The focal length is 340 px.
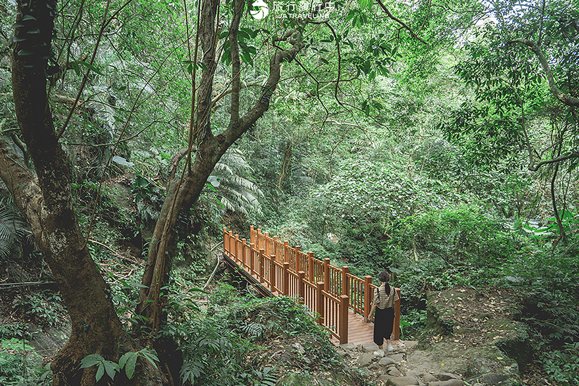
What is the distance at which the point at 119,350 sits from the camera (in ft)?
8.07

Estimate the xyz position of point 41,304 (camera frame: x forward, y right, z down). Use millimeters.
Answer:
(5391, -3938, 1771)

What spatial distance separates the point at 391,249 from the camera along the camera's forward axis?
31.1 feet

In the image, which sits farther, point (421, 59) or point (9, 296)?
point (421, 59)

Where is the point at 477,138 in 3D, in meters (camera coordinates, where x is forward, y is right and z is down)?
(6.94, 3.85, -1.11)

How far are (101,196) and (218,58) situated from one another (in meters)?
6.23

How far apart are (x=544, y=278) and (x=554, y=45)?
440 cm

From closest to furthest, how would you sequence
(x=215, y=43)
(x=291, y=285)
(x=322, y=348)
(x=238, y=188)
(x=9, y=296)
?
(x=215, y=43)
(x=322, y=348)
(x=9, y=296)
(x=291, y=285)
(x=238, y=188)

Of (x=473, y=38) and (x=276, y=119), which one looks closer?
(x=473, y=38)

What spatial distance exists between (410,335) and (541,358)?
2608 millimetres

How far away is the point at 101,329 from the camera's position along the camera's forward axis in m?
2.40

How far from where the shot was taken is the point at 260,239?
9095 mm

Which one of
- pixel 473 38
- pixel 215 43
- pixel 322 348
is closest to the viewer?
pixel 215 43

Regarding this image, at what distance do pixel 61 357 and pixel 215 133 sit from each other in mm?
7789

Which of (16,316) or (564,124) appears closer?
(16,316)

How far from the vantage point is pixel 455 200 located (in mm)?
9524

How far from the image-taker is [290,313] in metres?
5.05

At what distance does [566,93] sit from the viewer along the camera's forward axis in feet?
20.4

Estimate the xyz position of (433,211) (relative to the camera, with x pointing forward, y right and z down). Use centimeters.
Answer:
(846, 361, 48)

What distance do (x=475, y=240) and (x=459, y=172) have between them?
253cm

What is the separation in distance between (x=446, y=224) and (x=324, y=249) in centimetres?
569

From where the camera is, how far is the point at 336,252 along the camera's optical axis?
521 inches

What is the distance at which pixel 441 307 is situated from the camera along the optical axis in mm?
6154
